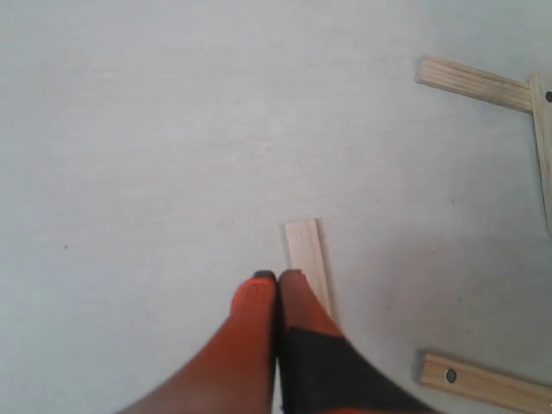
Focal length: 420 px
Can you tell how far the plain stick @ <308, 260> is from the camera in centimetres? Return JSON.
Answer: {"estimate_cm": 24.7}
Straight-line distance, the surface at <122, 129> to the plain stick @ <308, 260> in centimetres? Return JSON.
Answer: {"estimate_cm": 12.7}
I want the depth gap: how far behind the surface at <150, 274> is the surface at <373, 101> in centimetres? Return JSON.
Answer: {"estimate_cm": 5.5}
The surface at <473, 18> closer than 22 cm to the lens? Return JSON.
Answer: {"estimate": false}
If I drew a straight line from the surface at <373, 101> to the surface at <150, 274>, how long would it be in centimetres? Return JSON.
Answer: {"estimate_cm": 17.5}
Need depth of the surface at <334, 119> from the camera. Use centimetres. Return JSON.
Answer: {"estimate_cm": 26.9}
